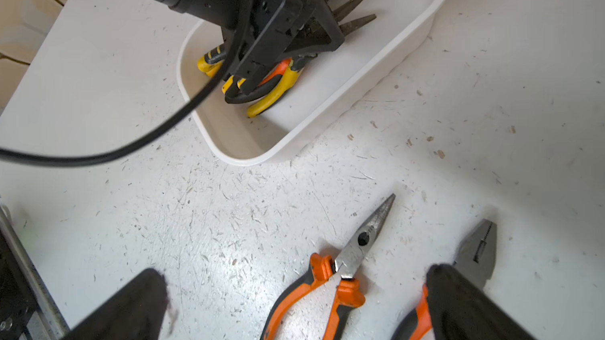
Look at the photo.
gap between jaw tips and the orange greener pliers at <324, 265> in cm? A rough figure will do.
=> 14 cm
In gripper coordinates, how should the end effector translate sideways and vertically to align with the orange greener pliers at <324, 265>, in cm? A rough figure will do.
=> 3 cm right, then 10 cm down
